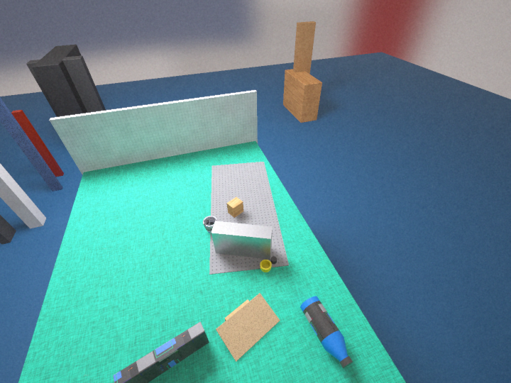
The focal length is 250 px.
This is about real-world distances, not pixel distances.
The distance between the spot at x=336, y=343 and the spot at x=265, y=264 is 30.9 centimeters.
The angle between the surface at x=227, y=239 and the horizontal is 90°.
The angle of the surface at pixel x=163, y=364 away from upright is 0°.
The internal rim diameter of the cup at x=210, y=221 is 4.4 centimeters.
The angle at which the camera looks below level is 42°.
